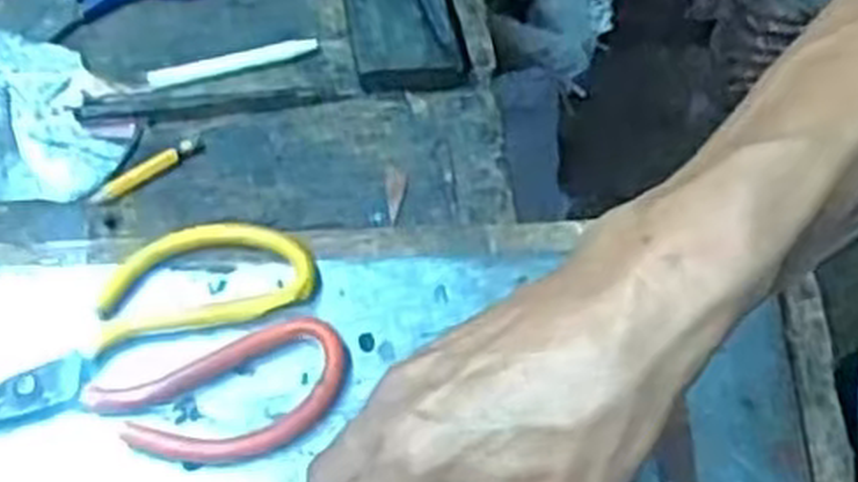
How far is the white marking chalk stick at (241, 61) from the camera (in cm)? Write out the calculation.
Endpoints: (144, 84), (319, 45)
Physical size ≈ 9.0 cm
Size in pixels = √((319 - 144)² + (84 - 45)²) = 179 px
Focal length ≈ 1070 px
Distance = focal length · physical size / size in pixels = 1070 · 9.0 / 179 = 53.8 cm
